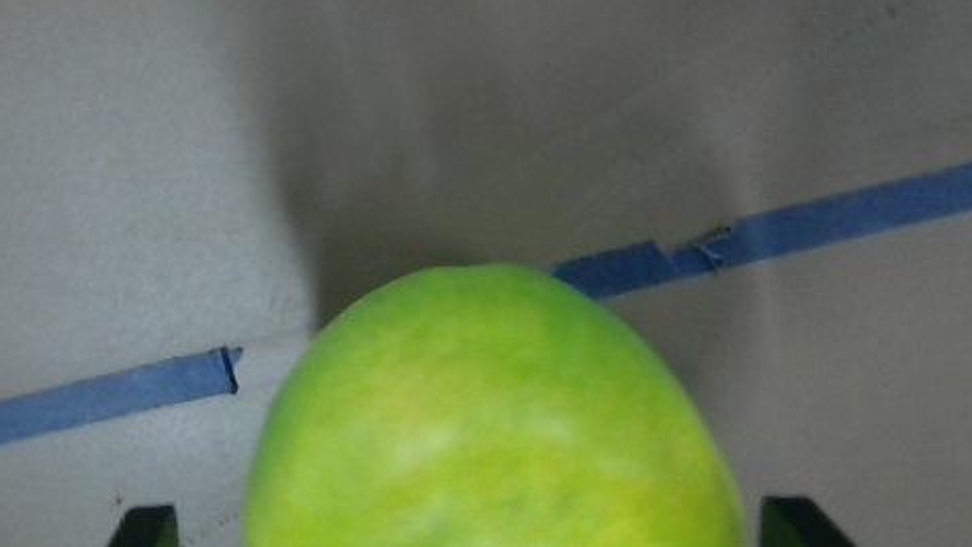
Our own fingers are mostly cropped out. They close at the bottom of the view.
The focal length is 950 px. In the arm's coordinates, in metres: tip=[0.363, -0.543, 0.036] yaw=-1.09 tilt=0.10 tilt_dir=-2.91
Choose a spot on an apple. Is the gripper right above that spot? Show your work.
Apple: pixel (490, 486)
Spot straight below the gripper: (461, 521)
Gap right in the image ≈ 0.003 m
Gap up in the image ≈ 0.019 m
Image right, in the arm's axes = (cos(yaw), sin(yaw)) = (cos(-1.09), sin(-1.09)) = (0.462, -0.887)
Image up, in the arm's axes = (-sin(yaw), cos(yaw)) = (0.887, 0.462)
Move = gap right × image right + gap up × image up = 0.003 × (0.462, -0.887) + 0.019 × (0.887, 0.462) = (0.018, 0.006) m
Target = tip + move = (0.363, -0.543) + (0.018, 0.006) = (0.381, -0.537) m
Length of the move = √(0.018² + 0.006²) = 0.019 m
Lined up (within 0.02 m)? 0.019 < 0.02, so yes
